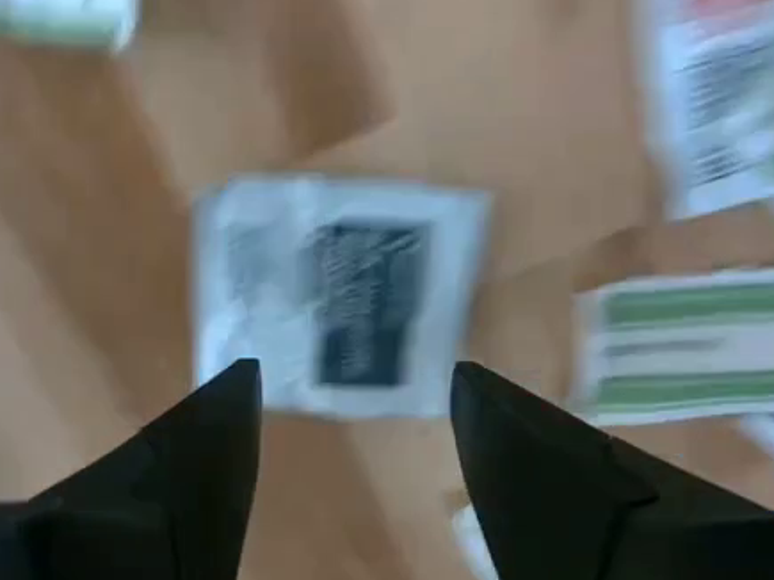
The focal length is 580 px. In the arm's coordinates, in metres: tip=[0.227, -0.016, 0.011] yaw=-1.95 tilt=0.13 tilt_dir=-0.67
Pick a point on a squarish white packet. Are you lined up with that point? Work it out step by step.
Squarish white packet: pixel (340, 294)
Going straight down, the gripper lands at: (361, 368)
Error right in the picture ≈ -0.004 m
Error up in the picture ≈ 0.017 m
Picture right, in the arm's axes = (cos(yaw), sin(yaw)) = (cos(-1.95), sin(-1.95)) = (-0.370, -0.929)
Picture up, in the arm's axes = (-sin(yaw), cos(yaw)) = (0.929, -0.370)
Move = error right × picture right + error up × picture up = -0.004 × (-0.370, -0.929) + 0.017 × (0.929, -0.370) = (0.017, -0.003) m
Goal = tip + move = (0.227, -0.016) + (0.017, -0.003) = (0.244, -0.019) m
Length of the move = √(0.017² + (-0.003)²) = 0.017 m
Lined up (within 0.02 m)? 0.017 < 0.02, so yes
